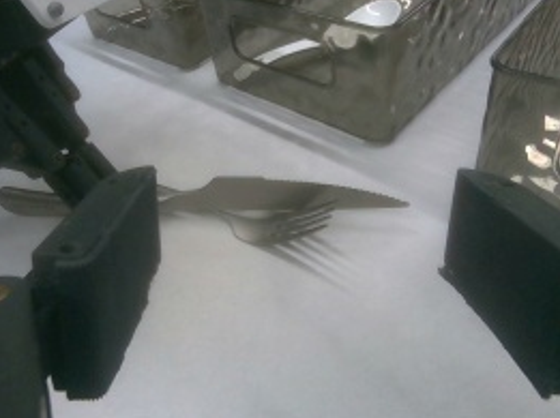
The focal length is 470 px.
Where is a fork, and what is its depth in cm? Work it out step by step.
Pixel: (269, 230)
Edge pixels: (229, 228), (328, 220)
Size in the image = sqrt((328 - 229)^2 + (228 - 220)^2) = 99 px
Physical size: about 5.2 cm
Distance from the camera = focal length * physical size / size in the image = 470 * 5.2 / 99 = 24.7 cm
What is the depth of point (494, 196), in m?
0.09
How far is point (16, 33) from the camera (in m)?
0.20
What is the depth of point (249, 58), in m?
0.32
